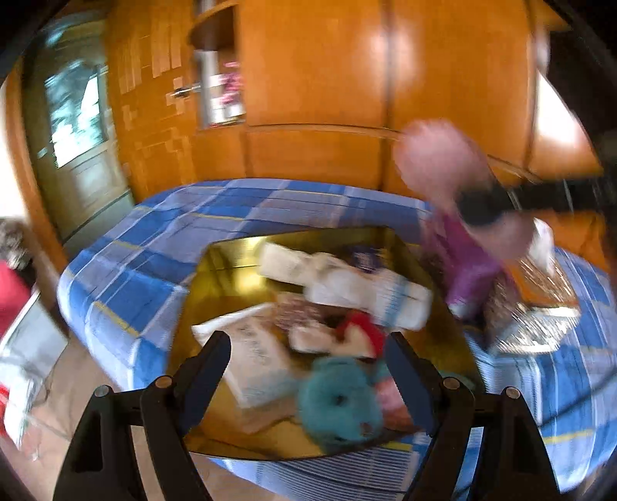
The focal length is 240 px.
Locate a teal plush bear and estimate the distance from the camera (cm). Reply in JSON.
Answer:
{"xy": [339, 405], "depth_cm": 14.0}

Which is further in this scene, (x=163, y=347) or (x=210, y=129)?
(x=210, y=129)

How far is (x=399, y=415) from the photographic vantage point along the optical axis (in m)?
0.145

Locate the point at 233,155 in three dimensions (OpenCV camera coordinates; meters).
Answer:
(-0.225, -0.350, 0.642)

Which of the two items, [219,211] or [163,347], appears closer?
[163,347]

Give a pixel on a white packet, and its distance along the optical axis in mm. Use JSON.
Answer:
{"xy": [255, 355], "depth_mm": 195}

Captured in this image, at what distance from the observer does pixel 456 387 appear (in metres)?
0.065

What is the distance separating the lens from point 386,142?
48.9cm

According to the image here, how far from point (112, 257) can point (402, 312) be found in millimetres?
561

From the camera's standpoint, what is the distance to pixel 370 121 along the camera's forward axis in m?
0.469

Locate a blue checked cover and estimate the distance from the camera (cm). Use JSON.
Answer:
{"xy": [174, 231], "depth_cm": 45.3}

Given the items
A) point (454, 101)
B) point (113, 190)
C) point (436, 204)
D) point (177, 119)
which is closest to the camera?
point (436, 204)

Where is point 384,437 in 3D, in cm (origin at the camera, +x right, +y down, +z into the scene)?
(5.6, 12.2, 13.4)

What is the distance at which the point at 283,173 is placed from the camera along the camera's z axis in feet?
2.080

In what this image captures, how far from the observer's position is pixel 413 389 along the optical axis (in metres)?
0.075

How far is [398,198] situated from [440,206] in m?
0.439

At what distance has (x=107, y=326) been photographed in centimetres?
26.8

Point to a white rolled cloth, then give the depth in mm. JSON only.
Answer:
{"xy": [347, 281], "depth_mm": 225}

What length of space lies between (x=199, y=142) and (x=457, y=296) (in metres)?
0.812

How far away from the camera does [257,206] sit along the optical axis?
0.510 meters

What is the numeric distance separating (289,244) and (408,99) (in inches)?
17.23

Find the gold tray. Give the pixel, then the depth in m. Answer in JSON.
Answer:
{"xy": [228, 270], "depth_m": 0.353}
